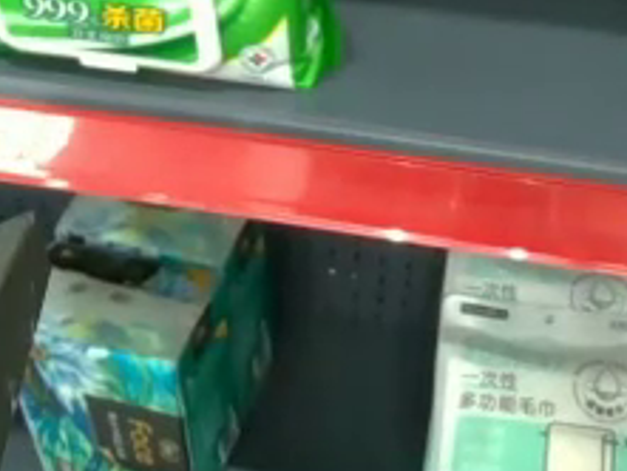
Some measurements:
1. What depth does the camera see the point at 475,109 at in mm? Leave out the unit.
433
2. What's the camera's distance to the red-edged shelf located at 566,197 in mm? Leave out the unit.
398
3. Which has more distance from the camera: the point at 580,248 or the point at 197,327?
point at 197,327
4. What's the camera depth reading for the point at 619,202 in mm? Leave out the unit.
396
